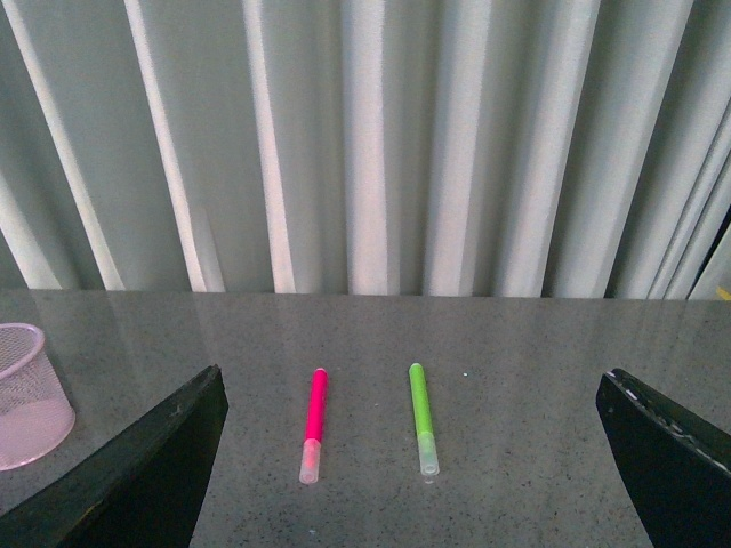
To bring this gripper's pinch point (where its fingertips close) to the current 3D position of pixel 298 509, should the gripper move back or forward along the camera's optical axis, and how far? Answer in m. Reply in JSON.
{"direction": "forward", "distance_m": 0.268}

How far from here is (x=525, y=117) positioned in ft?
1.83

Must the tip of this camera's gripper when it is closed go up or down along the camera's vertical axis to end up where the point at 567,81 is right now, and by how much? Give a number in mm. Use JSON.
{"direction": "up", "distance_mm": 241}

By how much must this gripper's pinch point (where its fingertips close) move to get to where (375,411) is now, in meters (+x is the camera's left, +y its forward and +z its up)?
(-0.001, 0.363, -0.112)

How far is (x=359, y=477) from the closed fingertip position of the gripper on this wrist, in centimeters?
33.0

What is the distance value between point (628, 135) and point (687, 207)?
0.13 meters

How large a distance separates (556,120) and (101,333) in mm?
623

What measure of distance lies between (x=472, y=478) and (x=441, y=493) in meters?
0.03

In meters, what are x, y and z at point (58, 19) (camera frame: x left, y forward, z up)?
(0.338, 0.496, 0.286)

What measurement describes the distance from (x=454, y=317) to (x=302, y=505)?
1.084 feet

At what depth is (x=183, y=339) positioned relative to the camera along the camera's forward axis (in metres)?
0.58

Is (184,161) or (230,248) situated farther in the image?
(230,248)

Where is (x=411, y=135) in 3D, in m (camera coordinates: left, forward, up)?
(-0.059, 0.585, 0.186)

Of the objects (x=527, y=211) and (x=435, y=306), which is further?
(x=435, y=306)

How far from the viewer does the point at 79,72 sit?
0.53m

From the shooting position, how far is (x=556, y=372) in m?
0.52

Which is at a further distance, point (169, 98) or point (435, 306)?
point (435, 306)

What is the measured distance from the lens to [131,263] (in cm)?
67.2

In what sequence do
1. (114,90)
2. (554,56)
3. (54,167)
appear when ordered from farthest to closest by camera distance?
(54,167), (114,90), (554,56)

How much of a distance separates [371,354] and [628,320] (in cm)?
35.6

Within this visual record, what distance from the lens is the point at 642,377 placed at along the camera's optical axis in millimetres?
510

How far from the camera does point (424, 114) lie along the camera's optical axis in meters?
0.58

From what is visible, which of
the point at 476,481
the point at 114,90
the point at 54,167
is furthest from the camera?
the point at 54,167

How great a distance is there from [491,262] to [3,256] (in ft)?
2.41

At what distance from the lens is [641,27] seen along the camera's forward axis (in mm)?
484

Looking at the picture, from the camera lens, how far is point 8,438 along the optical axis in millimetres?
379

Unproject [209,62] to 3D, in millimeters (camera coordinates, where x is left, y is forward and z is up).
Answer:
(187, 539, 260)
